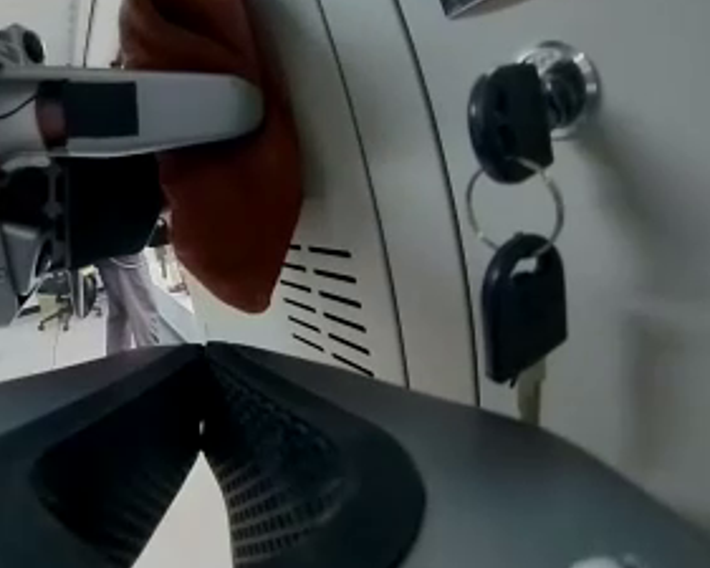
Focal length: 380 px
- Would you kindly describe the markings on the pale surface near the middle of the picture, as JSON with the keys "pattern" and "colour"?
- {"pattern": "rows of short parallel slots", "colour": "dark"}
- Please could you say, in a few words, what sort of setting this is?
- Indoors, in a bright room
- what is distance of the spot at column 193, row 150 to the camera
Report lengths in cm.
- ~13.3 centimeters
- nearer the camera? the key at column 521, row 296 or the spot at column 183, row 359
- the key at column 521, row 296
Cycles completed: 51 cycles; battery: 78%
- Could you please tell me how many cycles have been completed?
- 51 cycles
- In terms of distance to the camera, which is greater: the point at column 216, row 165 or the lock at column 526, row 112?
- the point at column 216, row 165
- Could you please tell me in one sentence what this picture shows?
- A dark gripper is close to a pale panel with a key in its lock and a second key hanging from a ring, while a reddish-brown item hangs beside a grey mechanical part on the left.
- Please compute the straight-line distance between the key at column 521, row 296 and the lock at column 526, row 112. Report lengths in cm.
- ~3.3 centimeters
